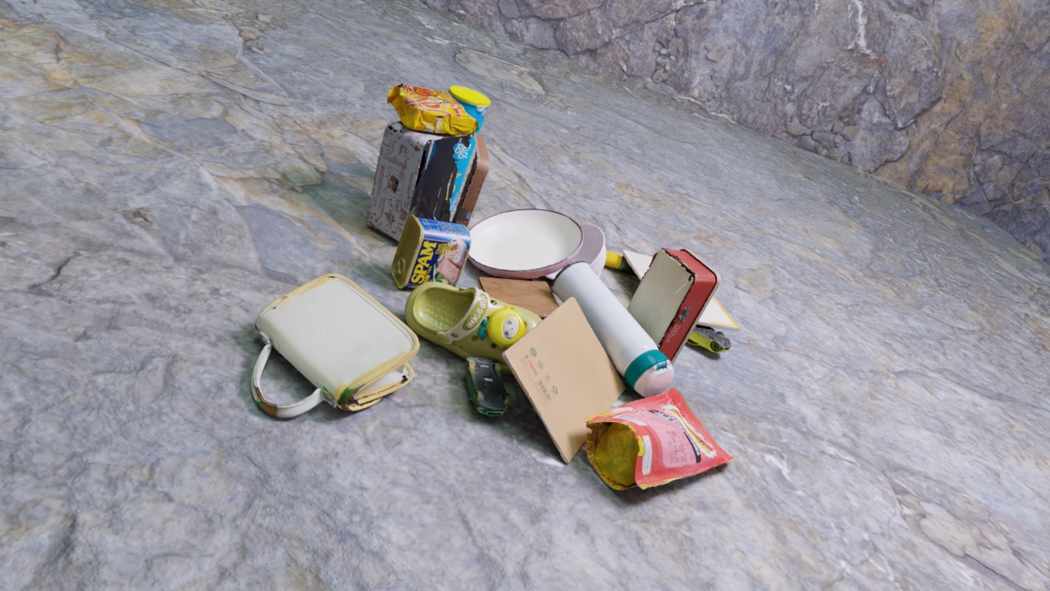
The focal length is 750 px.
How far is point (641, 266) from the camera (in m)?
1.282
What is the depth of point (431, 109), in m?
1.109
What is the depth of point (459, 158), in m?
1.240
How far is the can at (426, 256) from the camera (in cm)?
106.0
